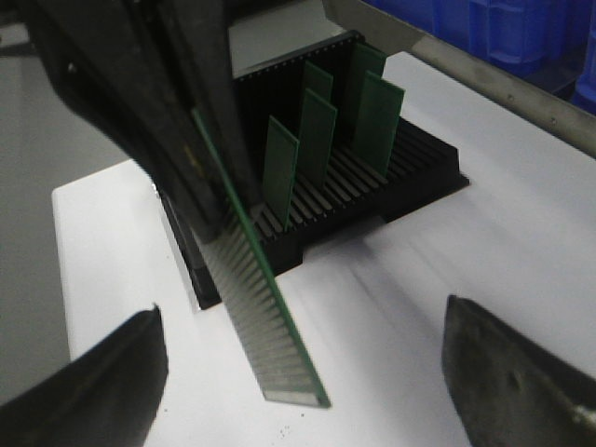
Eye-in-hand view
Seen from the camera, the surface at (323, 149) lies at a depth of 39.7 centimetres.
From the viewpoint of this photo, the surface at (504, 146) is 46.6 centimetres away.
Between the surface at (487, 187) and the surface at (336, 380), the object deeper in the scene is the surface at (487, 187).
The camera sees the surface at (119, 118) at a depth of 13.5 centimetres.
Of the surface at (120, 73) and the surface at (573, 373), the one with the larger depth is the surface at (120, 73).
